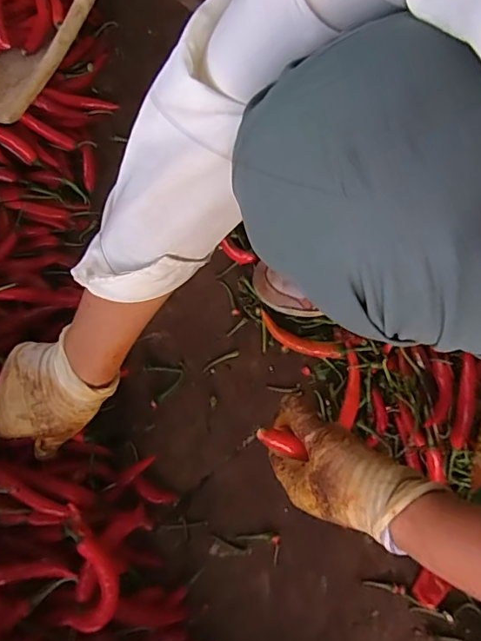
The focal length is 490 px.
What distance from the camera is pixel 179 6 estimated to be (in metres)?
0.65

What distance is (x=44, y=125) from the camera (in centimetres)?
55.7

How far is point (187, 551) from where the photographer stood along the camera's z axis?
54.7 cm

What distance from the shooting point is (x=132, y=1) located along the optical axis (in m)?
0.61

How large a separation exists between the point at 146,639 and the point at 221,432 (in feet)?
0.67

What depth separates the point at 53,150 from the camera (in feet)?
1.93

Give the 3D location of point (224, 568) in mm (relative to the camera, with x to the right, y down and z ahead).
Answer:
(-23, 248, 551)

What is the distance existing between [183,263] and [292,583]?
1.253ft

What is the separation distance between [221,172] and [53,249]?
339 millimetres

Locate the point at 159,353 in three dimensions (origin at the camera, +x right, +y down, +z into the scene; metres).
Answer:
(-0.101, 0.032, 0.583)

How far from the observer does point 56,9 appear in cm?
52.6

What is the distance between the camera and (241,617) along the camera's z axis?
547 millimetres

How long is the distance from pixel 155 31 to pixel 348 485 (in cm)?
61.4

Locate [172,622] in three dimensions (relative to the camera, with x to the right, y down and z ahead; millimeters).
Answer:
(-74, 291, 528)

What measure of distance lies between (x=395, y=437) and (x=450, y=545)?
0.872 ft

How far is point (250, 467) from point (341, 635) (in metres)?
0.18

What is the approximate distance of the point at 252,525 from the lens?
0.56 meters

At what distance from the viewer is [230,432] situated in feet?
1.88
